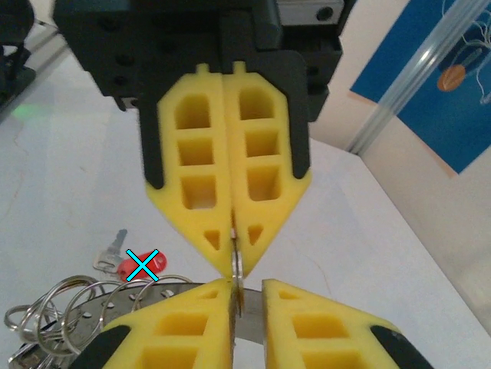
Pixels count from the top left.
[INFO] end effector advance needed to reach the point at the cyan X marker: 0.148 m
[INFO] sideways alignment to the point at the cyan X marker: Left by 0.098 m
